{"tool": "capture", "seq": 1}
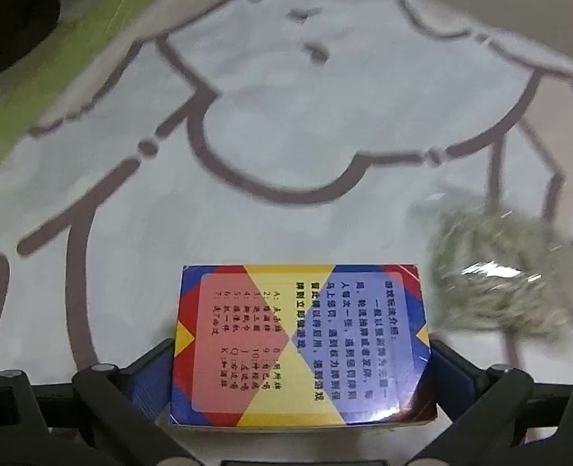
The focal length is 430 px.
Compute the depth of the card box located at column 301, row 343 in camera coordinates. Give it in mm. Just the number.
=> 138
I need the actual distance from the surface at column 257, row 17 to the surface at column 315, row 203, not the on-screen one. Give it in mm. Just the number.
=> 217
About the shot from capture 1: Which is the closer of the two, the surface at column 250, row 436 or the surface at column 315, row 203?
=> surface at column 250, row 436
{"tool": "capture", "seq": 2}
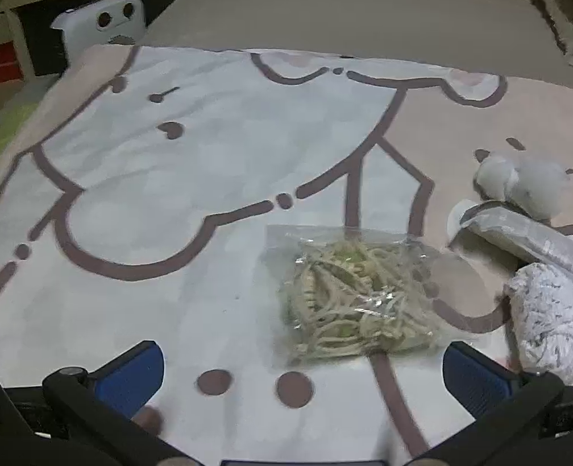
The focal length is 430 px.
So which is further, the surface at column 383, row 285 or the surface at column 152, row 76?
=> surface at column 152, row 76
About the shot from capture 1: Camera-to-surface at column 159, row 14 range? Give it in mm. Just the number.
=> 357
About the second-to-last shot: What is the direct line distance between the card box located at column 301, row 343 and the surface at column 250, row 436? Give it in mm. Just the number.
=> 68
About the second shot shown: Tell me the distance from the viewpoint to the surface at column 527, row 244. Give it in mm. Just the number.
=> 247
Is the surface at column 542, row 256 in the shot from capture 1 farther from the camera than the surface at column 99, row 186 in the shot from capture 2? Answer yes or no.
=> No.
